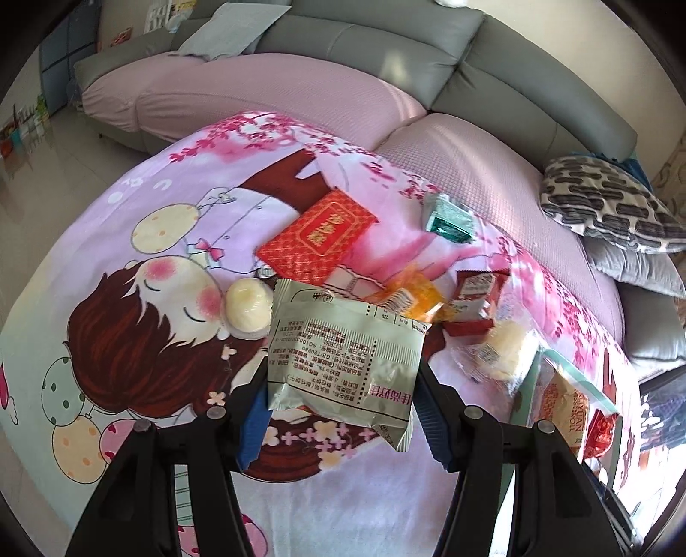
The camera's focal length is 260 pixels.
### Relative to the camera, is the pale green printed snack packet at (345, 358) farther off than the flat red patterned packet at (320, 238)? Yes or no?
no

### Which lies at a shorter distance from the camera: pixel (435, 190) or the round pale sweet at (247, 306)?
round pale sweet at (247, 306)

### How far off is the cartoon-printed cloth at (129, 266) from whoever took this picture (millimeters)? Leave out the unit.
173

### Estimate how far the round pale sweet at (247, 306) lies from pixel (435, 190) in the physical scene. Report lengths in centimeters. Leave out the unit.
30.3

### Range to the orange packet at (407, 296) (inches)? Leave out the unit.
7.1

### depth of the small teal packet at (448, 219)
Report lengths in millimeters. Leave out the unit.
274

